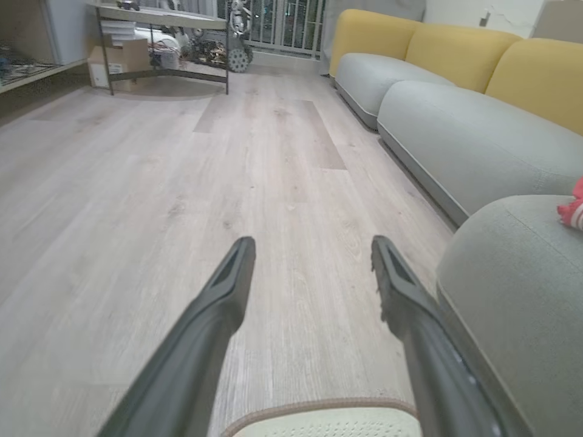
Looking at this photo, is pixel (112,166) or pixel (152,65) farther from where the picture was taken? Pixel (152,65).
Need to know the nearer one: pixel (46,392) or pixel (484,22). The closer one is pixel (46,392).
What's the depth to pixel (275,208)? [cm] That's 104 cm.
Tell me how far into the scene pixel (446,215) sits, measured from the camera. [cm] About 111 cm.
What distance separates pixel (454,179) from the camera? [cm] Estimated at 97 cm.
